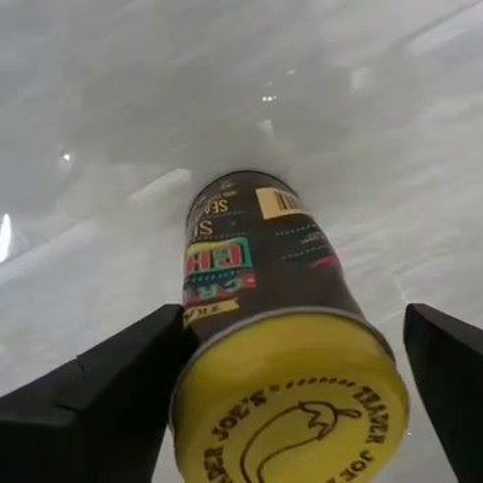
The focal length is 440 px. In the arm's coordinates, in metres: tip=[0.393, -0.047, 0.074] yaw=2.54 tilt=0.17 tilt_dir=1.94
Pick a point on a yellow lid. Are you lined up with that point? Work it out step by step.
Yellow lid: pixel (285, 401)
Spot straight below the gripper: (296, 321)
Offset right in the picture ~ -0.008 m
Offset up in the picture ~ 0.003 m
Picture right, in the arm's axes = (cos(yaw), sin(yaw)) = (cos(2.54), sin(2.54)) = (-0.824, 0.566)
Picture up, in the arm's axes = (-sin(yaw), cos(yaw)) = (-0.566, -0.824)
Move = offset right * picture right + offset up * picture up = -0.008 * (-0.824, 0.566) + 0.003 * (-0.566, -0.824) = (0.005, -0.007) m
Goal = tip + move = (0.393, -0.047) + (0.005, -0.007) = (0.398, -0.054) m
Length of the move = sqrt(0.005**2 + (-0.007)**2) = 0.009 m
Lined up (within 0.02 m)? 0.009 < 0.02, so yes
